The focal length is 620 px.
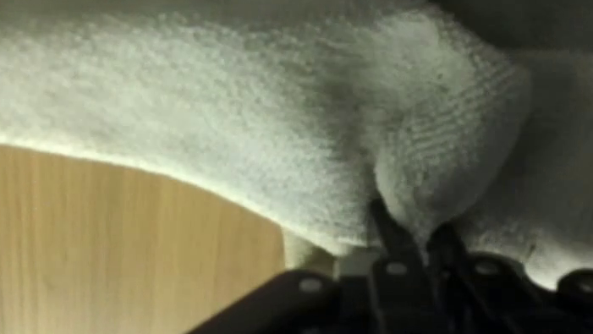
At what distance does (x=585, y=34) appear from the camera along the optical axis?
0.552 feet

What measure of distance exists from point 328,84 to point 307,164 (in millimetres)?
21

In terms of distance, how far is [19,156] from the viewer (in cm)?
18.8

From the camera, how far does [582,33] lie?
0.552 ft

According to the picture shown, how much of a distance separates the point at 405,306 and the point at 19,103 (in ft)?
0.337

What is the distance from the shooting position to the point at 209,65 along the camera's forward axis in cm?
14.5

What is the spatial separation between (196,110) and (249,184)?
0.079 feet

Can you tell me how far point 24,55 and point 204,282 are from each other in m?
0.096

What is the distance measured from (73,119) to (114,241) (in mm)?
59

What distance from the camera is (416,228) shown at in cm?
14.9

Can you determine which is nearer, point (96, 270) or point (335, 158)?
point (335, 158)

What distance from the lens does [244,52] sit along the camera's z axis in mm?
143

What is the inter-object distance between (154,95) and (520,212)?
95mm

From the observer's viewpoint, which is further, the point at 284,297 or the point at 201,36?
the point at 201,36

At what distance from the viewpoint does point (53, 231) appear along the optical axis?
19.9 cm

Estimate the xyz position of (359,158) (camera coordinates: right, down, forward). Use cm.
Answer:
(1.5, -0.2, 15.4)

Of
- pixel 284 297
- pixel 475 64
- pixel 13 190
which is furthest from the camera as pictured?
pixel 13 190

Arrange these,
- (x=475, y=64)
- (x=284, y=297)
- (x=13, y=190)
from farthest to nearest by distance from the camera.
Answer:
(x=13, y=190), (x=475, y=64), (x=284, y=297)

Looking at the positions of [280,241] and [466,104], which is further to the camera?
[280,241]

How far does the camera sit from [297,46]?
0.144 metres

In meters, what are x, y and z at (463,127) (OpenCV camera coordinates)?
(0.038, -0.009, 0.143)

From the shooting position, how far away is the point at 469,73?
14.1cm

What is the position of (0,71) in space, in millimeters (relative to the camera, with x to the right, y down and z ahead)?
(-70, -22, 145)
